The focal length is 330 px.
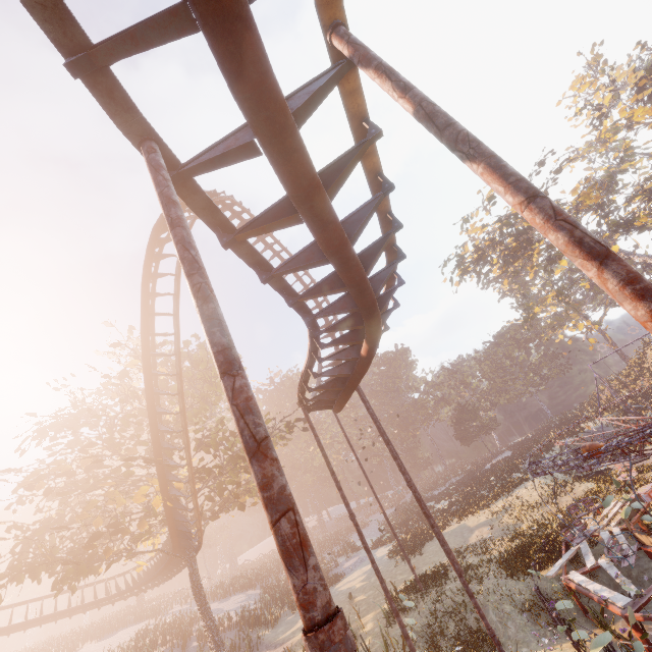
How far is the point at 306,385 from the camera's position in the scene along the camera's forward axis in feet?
31.3

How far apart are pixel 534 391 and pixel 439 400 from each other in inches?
726

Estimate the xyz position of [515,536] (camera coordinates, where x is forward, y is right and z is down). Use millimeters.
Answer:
(18047, 10518, 11646)

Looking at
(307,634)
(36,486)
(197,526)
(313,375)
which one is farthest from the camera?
(197,526)

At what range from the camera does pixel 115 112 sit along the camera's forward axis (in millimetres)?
2863

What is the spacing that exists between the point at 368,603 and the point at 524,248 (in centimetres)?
3492

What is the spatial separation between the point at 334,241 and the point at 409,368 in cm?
7021

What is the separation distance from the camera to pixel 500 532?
798 inches

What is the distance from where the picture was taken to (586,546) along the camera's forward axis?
11.8 meters

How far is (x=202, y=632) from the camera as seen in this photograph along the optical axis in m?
25.0

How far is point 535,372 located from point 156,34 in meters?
68.0

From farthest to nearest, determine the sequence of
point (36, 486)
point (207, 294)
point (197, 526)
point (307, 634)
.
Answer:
point (197, 526) → point (36, 486) → point (207, 294) → point (307, 634)

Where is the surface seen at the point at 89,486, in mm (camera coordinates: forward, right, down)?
(18516, -13453, 9113)

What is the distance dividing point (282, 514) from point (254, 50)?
285 cm

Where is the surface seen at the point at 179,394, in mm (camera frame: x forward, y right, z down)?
(14875, -6671, 3138)

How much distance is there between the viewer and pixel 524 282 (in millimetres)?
63344

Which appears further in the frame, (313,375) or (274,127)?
(313,375)

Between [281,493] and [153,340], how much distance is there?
16.3 metres

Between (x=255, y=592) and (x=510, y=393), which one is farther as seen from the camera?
(x=510, y=393)

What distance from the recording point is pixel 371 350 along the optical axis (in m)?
7.54

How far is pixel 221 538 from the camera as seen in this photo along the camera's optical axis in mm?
57188

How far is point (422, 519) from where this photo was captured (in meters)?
34.2

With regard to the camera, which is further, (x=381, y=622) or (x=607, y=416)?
(x=607, y=416)
